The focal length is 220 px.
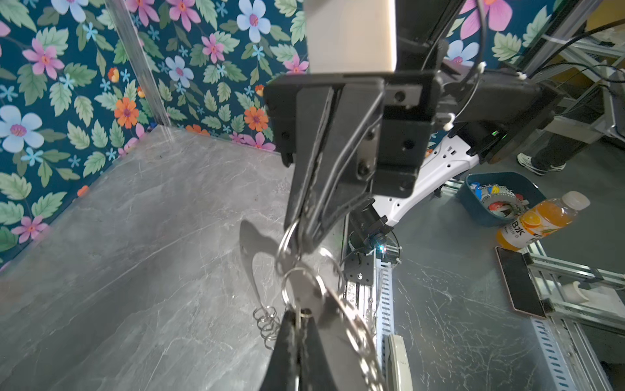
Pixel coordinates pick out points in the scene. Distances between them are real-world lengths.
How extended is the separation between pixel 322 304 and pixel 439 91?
0.444 feet

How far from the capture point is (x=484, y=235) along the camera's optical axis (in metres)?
0.65

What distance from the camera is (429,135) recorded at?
126mm

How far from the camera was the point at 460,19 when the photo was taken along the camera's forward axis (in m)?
0.46

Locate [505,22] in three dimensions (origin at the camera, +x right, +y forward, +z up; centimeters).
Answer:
(42.4, 44.8, 33.7)

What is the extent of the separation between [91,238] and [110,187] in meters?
0.15

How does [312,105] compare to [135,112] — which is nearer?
[312,105]

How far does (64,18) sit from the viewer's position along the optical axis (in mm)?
494

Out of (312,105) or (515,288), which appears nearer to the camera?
(312,105)

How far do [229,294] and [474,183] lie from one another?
79.4 centimetres

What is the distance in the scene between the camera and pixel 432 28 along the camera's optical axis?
16.1cm

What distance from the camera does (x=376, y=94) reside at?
0.342 ft

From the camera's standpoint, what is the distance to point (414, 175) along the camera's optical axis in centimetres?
13.3

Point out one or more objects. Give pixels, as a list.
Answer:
- split ring [302,286]

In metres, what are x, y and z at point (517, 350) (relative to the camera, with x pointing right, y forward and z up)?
(0.479, 0.476, -0.312)

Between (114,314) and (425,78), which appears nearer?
(425,78)

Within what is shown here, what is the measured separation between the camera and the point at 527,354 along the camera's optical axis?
47.5 cm

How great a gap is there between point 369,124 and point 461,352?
1.916ft
